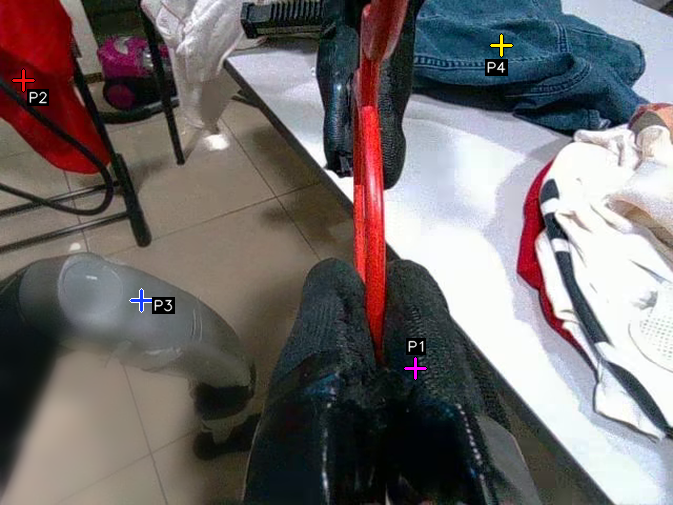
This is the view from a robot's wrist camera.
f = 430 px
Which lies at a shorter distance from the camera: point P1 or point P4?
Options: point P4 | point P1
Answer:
point P1
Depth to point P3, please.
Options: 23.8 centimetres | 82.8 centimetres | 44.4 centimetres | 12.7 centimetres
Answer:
44.4 centimetres
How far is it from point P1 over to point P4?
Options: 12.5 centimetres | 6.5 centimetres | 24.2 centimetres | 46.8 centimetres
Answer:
46.8 centimetres
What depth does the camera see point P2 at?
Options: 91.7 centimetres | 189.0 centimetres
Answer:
91.7 centimetres
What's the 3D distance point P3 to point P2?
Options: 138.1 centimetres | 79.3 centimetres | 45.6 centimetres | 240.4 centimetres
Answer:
79.3 centimetres
